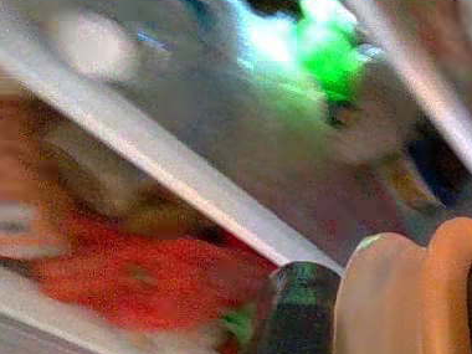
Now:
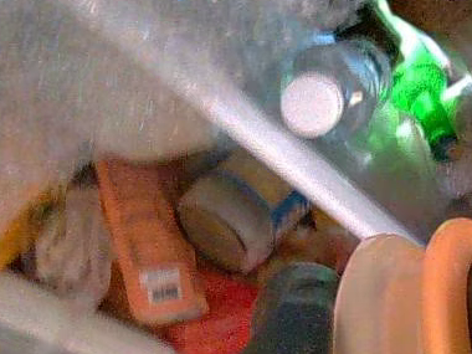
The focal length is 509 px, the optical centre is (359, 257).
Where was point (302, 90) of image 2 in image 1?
[77, 29]
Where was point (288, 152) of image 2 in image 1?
[70, 90]
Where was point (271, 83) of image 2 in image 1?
[43, 20]
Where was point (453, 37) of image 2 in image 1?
hidden
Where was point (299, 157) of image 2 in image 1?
[85, 96]
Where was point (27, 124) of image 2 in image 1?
out of view
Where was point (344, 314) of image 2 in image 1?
moved
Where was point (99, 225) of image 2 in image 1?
out of view
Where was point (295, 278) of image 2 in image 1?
on the gripper
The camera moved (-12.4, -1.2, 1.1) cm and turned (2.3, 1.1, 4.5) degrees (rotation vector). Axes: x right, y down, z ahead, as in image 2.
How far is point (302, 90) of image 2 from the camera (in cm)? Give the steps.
Same point in image 1: (77, 29)
Lens distortion: small
Corrected for the turn = (77, 29) rotated by (-2.3, -1.1, -4.5) degrees = (53, 74)
Shift in x = 53 - 302 = -249 px
Pixels from centre = 53 - 359 = -306 px
Depth = (focal length * move right - pixels from centre * move ahead) / shift = (509 * (-12.4) - (-306) * 1.1) / (-249) = (-6311.6 - (-336.6)) / (-249) = -5975 / (-249) = 24.0 cm
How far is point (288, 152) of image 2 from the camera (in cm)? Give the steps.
Same point in image 1: (70, 90)
Lens distortion: small
Corrected for the turn = (70, 90) rotated by (-2.3, -1.1, -4.5) degrees = (49, 134)
Shift in x = 49 - 288 = -239 px
Pixels from centre = 49 - 359 = -310 px
Depth = (focal length * move right - pixels from centre * move ahead) / shift = (509 * (-12.4) - (-310) * 1.1) / (-239) = (-6311.6 - (-341)) / (-239) = -5970.6 / (-239) = 25.0 cm
